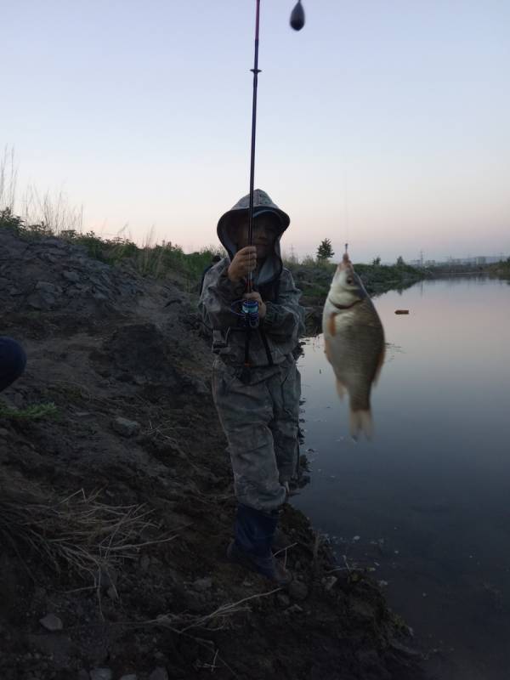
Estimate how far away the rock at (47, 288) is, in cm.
783.2
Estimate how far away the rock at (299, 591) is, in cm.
331.4
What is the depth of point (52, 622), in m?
2.37
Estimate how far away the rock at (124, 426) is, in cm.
472.3
